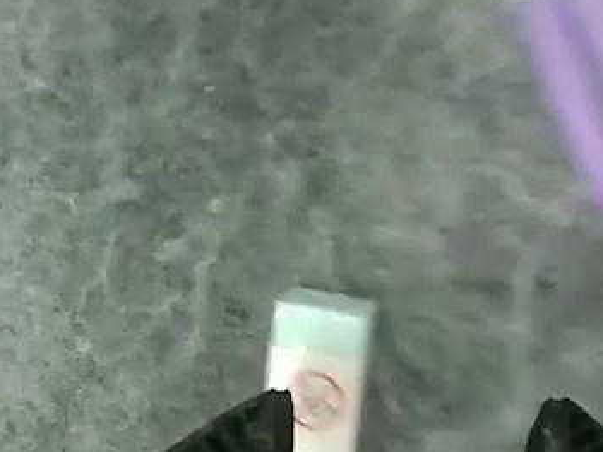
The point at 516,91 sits 5.4 inches from the camera.
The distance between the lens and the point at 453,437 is 5.5 inches.
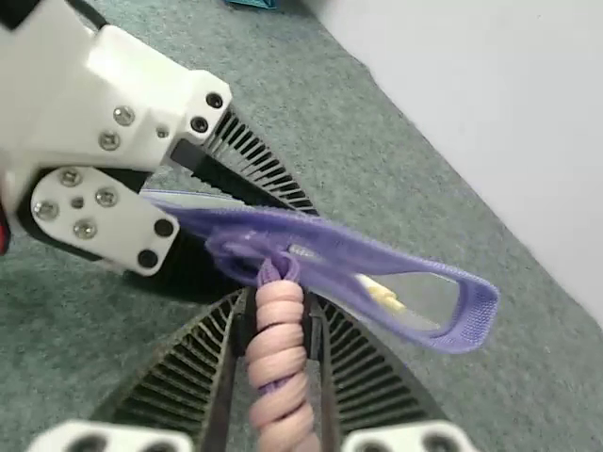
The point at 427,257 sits 17.0 inches from the camera.
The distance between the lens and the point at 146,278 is 5.4 inches.
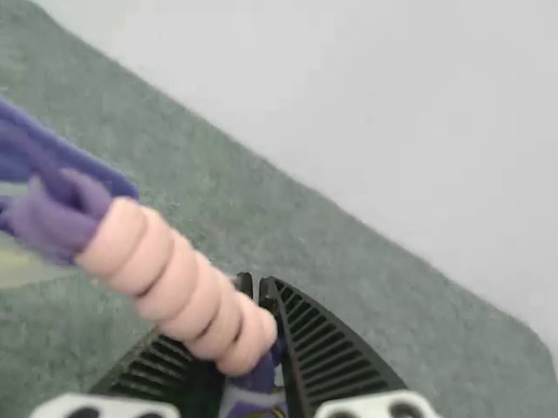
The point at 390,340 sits 16.3 inches from the camera.
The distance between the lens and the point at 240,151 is 19.9 inches.
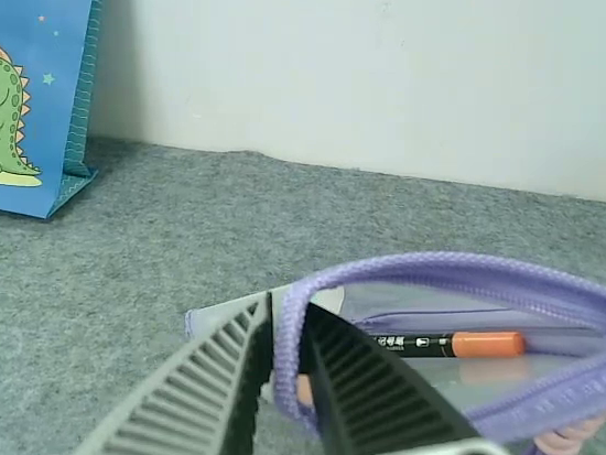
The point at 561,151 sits 18.7 inches from the camera.
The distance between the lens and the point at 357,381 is 3.9 inches.
